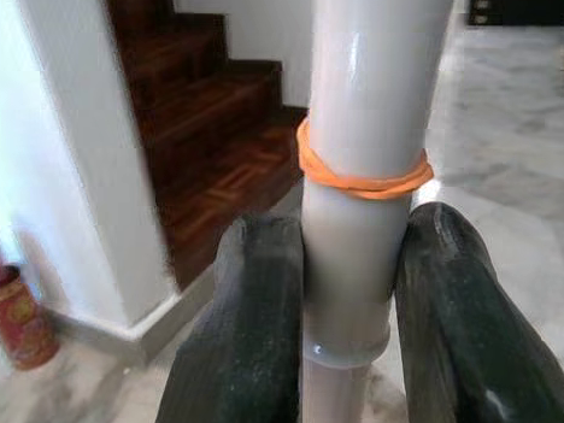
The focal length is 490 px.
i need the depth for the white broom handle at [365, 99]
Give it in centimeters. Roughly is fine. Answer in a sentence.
Looking through the camera, the white broom handle at [365, 99] is about 7 centimeters away.
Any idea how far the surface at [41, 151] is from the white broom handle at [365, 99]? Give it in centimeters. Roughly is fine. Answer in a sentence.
The distance of the surface at [41, 151] from the white broom handle at [365, 99] is about 92 centimeters.
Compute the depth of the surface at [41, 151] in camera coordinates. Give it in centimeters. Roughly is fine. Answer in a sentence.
Relative to the camera, the surface at [41, 151] sits at a depth of 88 centimeters.
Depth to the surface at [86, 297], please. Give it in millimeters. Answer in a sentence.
In camera coordinates, the surface at [86, 297] has a depth of 1069 millimeters.
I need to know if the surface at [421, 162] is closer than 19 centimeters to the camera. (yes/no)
yes
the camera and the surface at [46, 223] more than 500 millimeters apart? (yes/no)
yes
